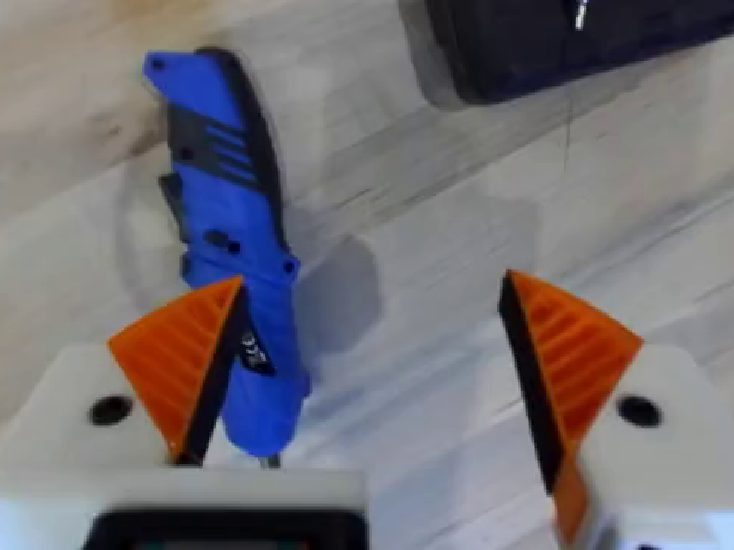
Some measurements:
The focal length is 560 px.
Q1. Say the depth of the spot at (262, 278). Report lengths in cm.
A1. 27.0 centimetres

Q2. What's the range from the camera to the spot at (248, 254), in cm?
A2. 26.7 centimetres

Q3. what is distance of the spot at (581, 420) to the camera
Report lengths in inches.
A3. 4.7 inches

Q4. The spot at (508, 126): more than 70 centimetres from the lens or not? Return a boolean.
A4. False

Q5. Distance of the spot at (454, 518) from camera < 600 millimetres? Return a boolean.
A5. True

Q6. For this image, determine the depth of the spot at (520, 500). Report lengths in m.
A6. 0.365 metres

